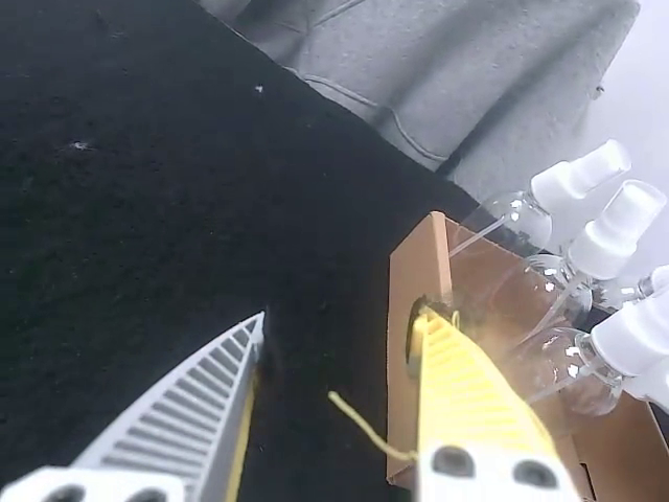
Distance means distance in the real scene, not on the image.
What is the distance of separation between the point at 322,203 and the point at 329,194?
0.054 feet

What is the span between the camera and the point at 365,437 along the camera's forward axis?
0.233 m

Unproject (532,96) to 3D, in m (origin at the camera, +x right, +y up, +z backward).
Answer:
(0.273, 0.196, -0.626)

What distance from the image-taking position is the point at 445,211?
1.432 feet

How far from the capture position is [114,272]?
8.94 inches

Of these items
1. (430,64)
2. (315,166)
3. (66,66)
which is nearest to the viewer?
(66,66)

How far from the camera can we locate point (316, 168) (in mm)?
373

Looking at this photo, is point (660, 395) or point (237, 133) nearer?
point (660, 395)

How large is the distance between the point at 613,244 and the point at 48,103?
0.306 meters

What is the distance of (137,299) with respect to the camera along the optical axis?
224mm

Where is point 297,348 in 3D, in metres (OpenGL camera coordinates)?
(-0.014, -0.053, -0.247)

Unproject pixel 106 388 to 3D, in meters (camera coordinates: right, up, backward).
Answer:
(-0.087, -0.057, -0.191)

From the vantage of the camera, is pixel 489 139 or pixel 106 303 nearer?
pixel 106 303

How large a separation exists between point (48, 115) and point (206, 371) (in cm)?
23.2

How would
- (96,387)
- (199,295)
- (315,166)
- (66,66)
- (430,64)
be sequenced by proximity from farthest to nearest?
(430,64) → (315,166) → (66,66) → (199,295) → (96,387)

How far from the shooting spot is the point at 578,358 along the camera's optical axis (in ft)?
0.659

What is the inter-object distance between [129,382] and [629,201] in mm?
226

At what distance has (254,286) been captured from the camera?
264 millimetres

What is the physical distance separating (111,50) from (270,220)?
0.170 meters

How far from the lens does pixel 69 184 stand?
247 millimetres

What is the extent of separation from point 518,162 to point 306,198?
419mm

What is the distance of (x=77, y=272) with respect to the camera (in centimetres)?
21.8

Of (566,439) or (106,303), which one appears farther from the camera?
(566,439)
